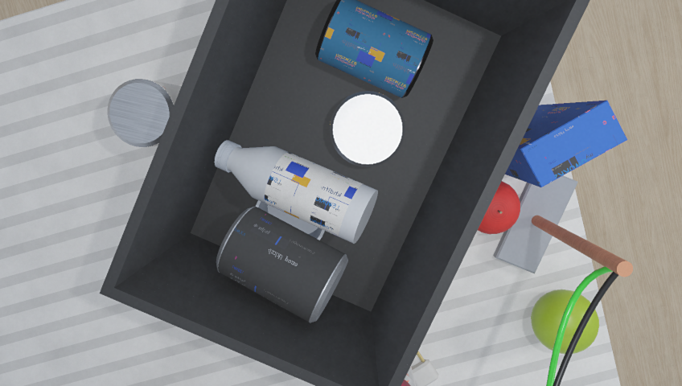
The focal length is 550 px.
<question>In this image, which is closer: the can at (281, 263) or the surface at (539, 206)?
(A) the surface at (539, 206)
(B) the can at (281, 263)</question>
<answer>(B)</answer>
<question>In this image, which is closer: the plug at (424, 371) or the surface at (160, 125)?
(A) the surface at (160, 125)
(B) the plug at (424, 371)</question>
<answer>(A)</answer>
<question>In this image, which is closer: the surface at (515, 259) or the surface at (139, 90)?
(A) the surface at (139, 90)
(B) the surface at (515, 259)</question>
<answer>(A)</answer>
<question>In this image, which is closer: the surface at (634, 86) or the surface at (396, 326)?
(A) the surface at (396, 326)
(B) the surface at (634, 86)</question>
<answer>(A)</answer>
